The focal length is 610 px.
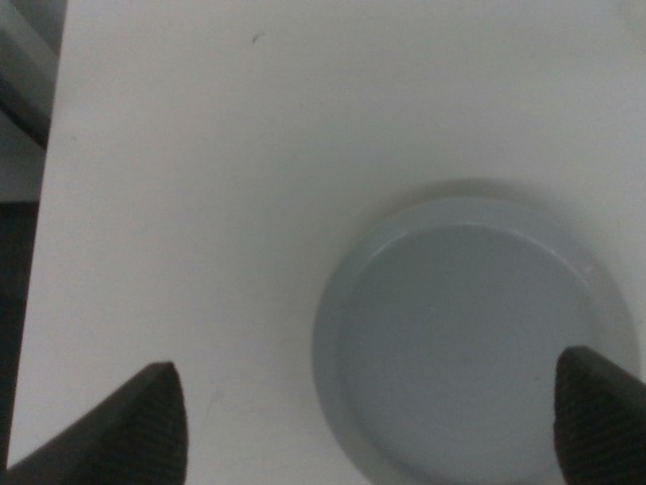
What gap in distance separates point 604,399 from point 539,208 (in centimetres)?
30.8

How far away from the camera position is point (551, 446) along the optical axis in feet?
1.09

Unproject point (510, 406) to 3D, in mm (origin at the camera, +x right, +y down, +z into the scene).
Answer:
(106, 93, 342)

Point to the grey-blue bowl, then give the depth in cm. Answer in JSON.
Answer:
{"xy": [471, 336], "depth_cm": 35.7}

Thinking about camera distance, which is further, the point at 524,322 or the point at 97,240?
the point at 97,240

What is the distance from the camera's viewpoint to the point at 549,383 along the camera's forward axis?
1.128 feet

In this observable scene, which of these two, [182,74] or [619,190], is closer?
[619,190]

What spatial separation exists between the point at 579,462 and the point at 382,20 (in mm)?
389

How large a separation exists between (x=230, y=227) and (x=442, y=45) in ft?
0.65

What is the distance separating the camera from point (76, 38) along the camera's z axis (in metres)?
0.46

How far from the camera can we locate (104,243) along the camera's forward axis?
1.306 ft

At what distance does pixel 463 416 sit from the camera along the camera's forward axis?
0.34 meters

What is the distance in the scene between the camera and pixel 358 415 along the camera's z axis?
349mm

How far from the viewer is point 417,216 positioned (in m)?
0.39

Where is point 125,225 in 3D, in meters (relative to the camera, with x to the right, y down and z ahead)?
(-0.127, -0.011, 0.401)

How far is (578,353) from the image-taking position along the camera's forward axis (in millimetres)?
110

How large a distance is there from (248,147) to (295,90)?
0.05 meters

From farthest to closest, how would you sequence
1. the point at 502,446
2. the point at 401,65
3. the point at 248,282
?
the point at 401,65
the point at 248,282
the point at 502,446
